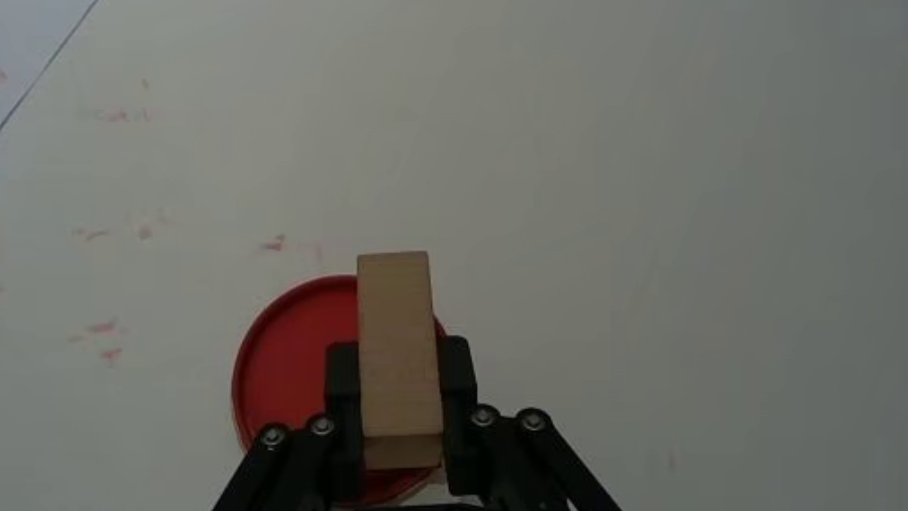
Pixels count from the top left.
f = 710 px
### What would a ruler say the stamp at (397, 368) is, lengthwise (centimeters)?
about 4.9cm

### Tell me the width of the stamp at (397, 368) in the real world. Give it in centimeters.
about 1.8cm

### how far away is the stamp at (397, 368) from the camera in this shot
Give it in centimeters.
about 15.9cm

